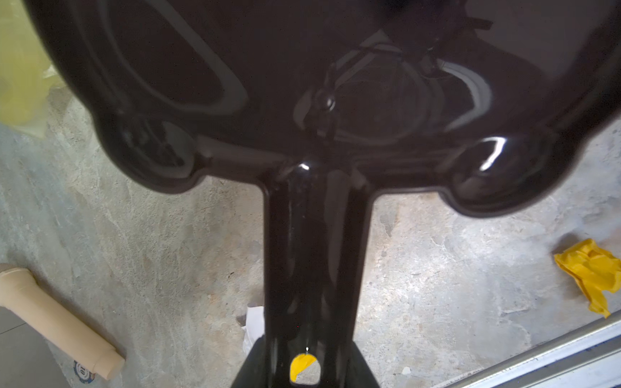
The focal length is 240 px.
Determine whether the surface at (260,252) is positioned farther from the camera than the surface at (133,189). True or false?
false
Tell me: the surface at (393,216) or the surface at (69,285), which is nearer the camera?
the surface at (393,216)
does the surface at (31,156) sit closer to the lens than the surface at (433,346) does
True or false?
false
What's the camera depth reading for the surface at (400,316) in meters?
roughly 0.209 metres
